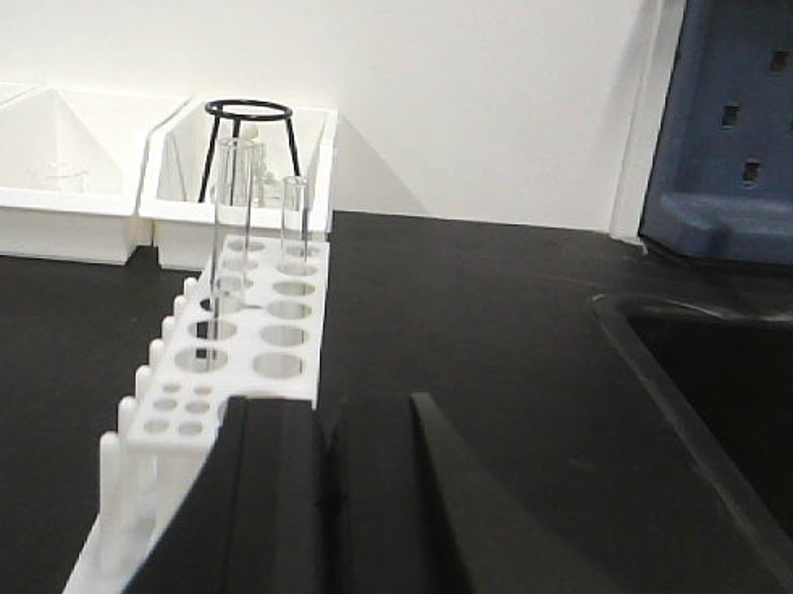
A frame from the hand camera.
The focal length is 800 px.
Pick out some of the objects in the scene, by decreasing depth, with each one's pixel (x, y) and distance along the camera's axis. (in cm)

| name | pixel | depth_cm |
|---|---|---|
| clear glass beaker | [60, 176] | 85.5 |
| black metal ring stand | [272, 112] | 76.3 |
| white plastic bin | [178, 147] | 73.5 |

